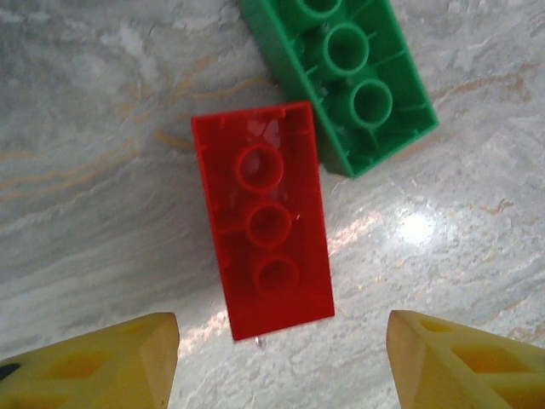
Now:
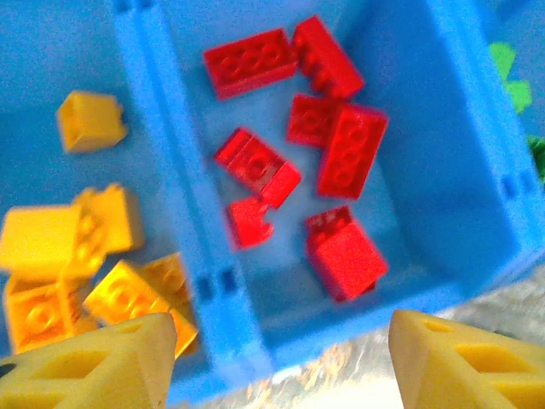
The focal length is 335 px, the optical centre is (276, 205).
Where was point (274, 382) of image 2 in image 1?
out of view
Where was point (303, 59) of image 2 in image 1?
out of view
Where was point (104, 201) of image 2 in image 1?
out of view
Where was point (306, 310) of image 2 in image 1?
out of view
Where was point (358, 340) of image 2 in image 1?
out of view
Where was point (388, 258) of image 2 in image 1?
out of view
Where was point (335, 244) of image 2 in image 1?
out of view
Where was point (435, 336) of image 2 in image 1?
on the gripper
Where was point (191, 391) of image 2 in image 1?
out of view
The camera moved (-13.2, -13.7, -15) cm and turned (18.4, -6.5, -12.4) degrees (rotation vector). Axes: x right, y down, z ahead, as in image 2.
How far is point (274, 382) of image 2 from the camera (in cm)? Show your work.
Same point in image 1: out of view, so can't triangulate
Estimated depth ≈ 24.9 cm
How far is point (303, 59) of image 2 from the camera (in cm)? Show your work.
Same point in image 1: out of view, so can't triangulate
Estimated depth ≈ 25.5 cm
